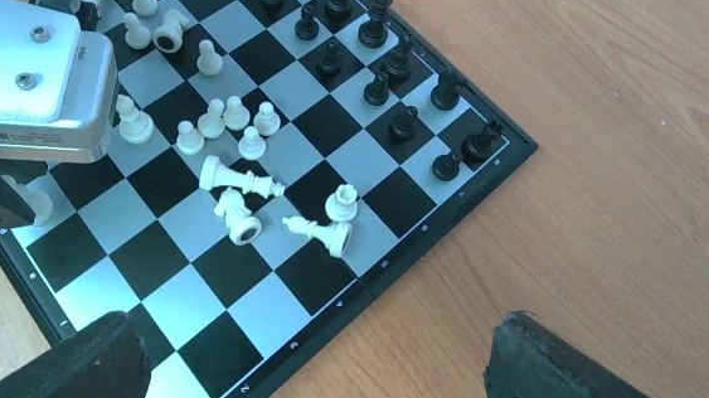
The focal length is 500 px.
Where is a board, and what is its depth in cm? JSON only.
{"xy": [229, 316], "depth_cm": 25.6}
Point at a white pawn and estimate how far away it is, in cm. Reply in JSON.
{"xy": [146, 4], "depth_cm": 31.9}
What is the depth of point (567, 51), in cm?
35.3
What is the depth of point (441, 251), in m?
0.29
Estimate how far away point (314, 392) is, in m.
0.26
